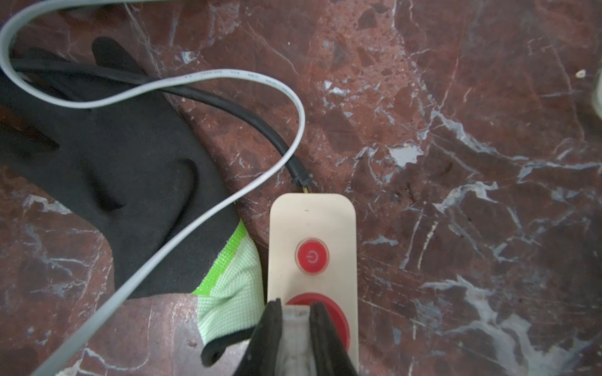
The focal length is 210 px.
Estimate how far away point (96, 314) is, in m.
0.138
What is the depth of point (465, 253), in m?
0.133
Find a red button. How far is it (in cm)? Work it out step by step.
Location: (312, 256)
Edges: (296, 255), (329, 257)
Size in pixels = sqrt((329 - 296)**2 + (257 - 255)**2) = 33 px
True size ~ 1.7 cm
Distance from the camera = focal length * true size / size in pixels = 210 * 1.7 / 33 = 10.8 cm
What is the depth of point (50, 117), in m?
0.140
